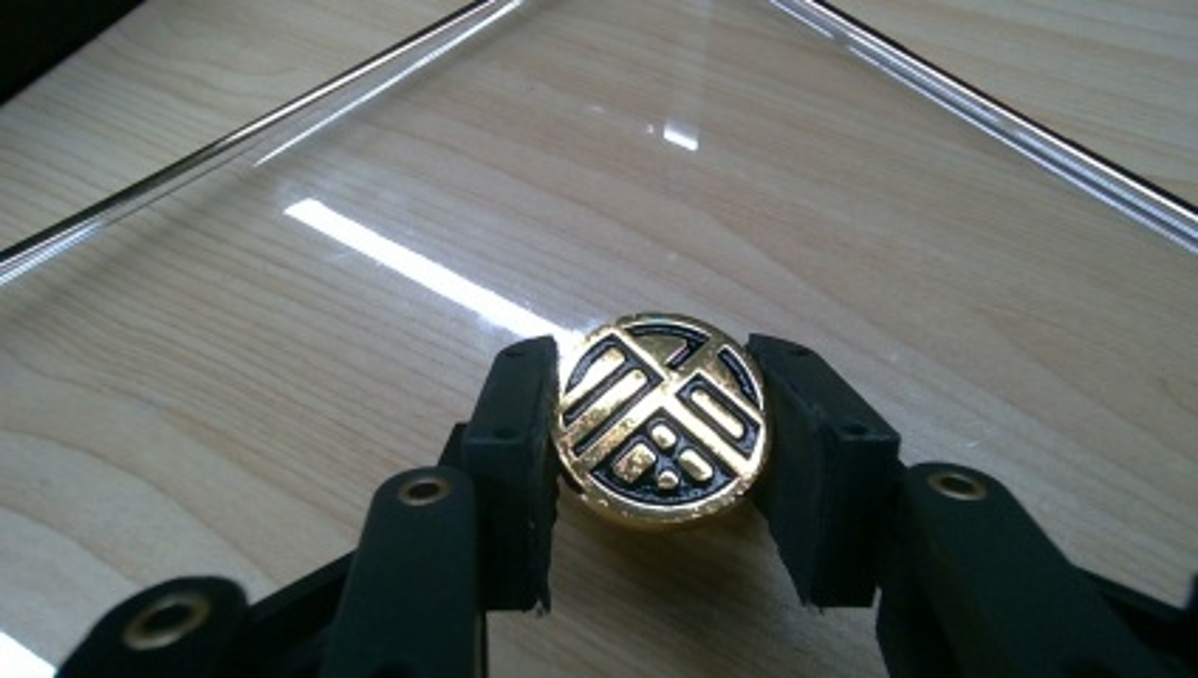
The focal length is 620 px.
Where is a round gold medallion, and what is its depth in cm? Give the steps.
Location: (659, 413)
Edge pixels: (659, 314), (659, 526)
Span in pixels = 526 − 314 = 212 px
Real span ≈ 3.2 cm
Depth = focal length × real span ÷ span in pixels = 620 × 3.2 ÷ 212 = 9.4 cm
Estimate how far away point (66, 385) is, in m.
0.129
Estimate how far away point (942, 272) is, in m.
0.135
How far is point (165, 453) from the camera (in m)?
0.121
